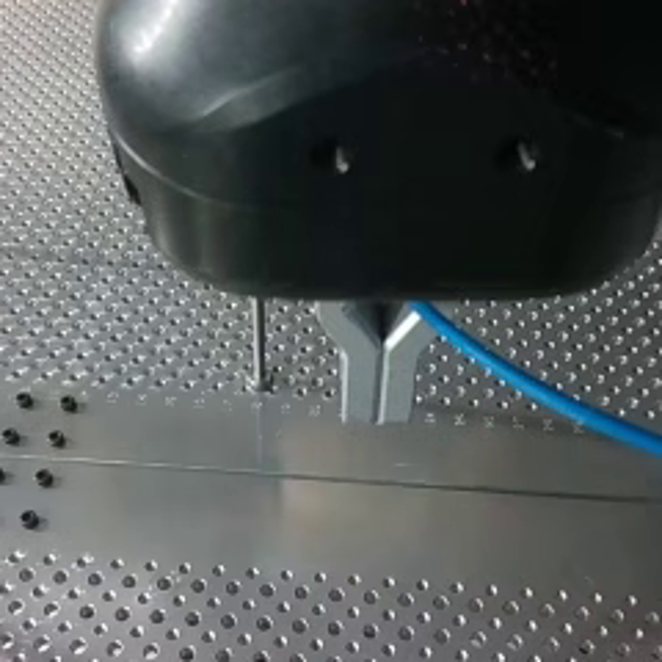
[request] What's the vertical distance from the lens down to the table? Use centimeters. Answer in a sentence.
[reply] The camera is 46 cm above the table.
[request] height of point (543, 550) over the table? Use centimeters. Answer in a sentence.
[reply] Measured up from the table, point (543, 550) is at 0 cm.
